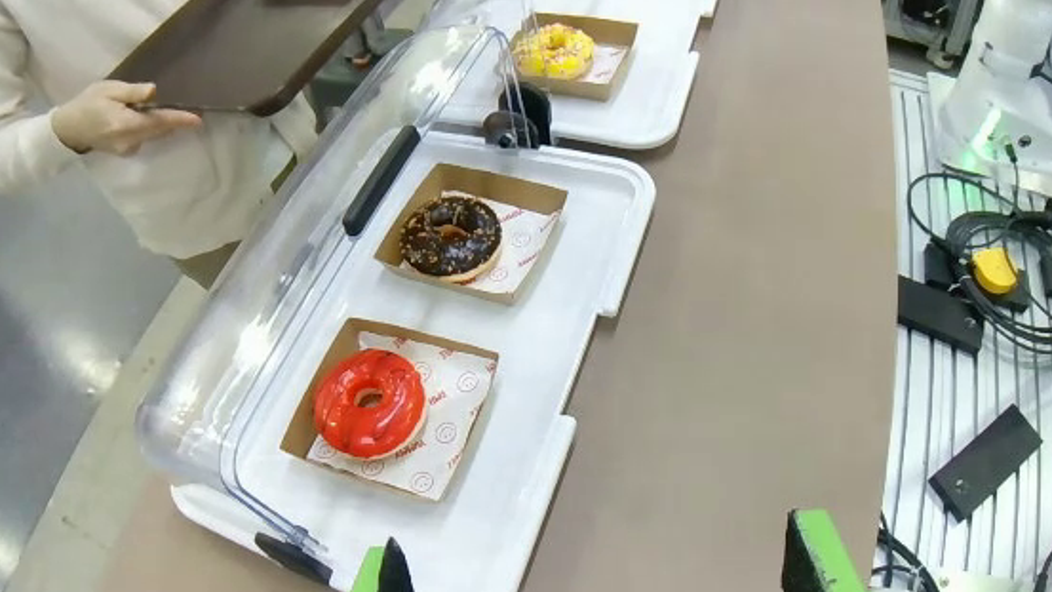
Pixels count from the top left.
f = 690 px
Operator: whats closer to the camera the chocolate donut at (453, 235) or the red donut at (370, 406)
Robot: the red donut
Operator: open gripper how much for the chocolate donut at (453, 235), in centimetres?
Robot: about 9.1 centimetres
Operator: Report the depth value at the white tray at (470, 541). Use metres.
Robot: about 0.486 metres
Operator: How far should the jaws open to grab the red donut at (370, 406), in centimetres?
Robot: about 8.9 centimetres
